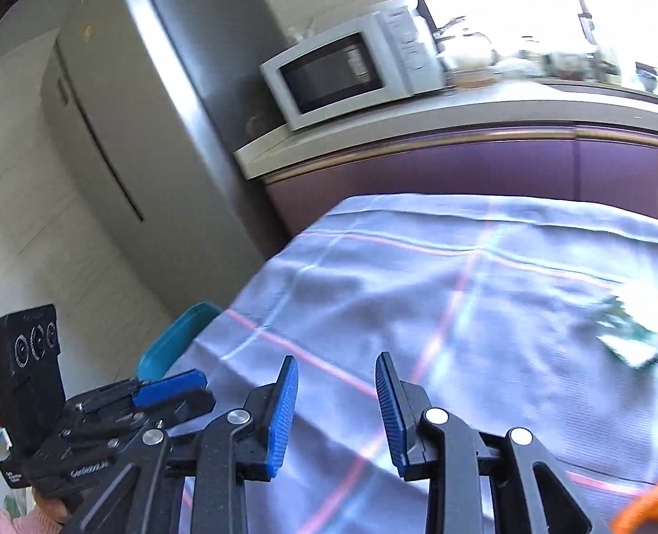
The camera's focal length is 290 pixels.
The point at (397, 285) has a depth from the camera of 240 mm.
The point at (389, 300) is at a depth of 231 mm.
distance from the point at (385, 302) to the point at (389, 300) is roughly 3 mm
Of the point at (209, 290) and the point at (385, 302), the more distant from the viewpoint is the point at (209, 290).
Relative to the camera, the point at (441, 299) sits at a depth of 214 mm.
For the point at (522, 500) versus the point at (225, 195), closer to the camera is the point at (522, 500).
